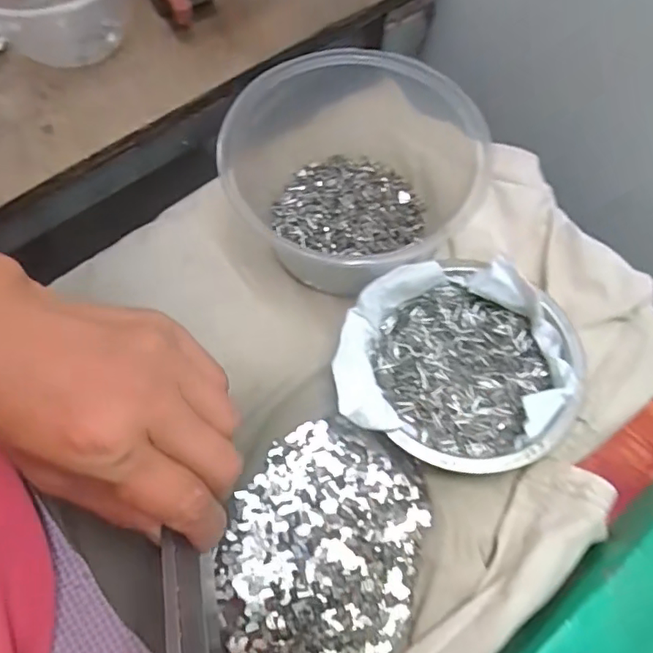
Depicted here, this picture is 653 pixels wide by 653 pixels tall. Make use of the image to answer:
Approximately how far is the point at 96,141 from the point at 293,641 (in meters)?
0.306

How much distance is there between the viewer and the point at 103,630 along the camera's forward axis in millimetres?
277

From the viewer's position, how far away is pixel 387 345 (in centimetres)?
33.8

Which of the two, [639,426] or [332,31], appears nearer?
[639,426]

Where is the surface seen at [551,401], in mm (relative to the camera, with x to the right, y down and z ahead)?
(118, 39, 301)

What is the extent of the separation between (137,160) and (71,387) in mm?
253

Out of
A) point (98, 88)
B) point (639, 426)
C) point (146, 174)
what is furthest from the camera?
point (146, 174)

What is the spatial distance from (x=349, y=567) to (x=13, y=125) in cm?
32.6

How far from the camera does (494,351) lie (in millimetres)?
333

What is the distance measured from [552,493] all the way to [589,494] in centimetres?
1.7

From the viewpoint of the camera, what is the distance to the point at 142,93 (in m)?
0.372

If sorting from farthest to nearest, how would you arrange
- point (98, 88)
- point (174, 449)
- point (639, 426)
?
point (98, 88), point (639, 426), point (174, 449)

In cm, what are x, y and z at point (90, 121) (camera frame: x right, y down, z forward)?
(-15.0, -13.0, 36.3)

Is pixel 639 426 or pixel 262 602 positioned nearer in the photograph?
pixel 262 602

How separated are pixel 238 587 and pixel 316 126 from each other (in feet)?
0.972

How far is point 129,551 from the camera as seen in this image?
0.289 metres

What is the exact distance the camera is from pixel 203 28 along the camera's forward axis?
403mm

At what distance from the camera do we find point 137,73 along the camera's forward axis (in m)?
0.381

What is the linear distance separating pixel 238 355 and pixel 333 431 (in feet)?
0.239

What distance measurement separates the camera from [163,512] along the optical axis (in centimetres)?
20.1

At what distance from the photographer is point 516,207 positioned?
381 mm

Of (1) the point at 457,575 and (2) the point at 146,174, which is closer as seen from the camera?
(1) the point at 457,575

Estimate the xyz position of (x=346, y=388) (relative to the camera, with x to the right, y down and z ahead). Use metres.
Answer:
(0.010, 0.032, 0.297)
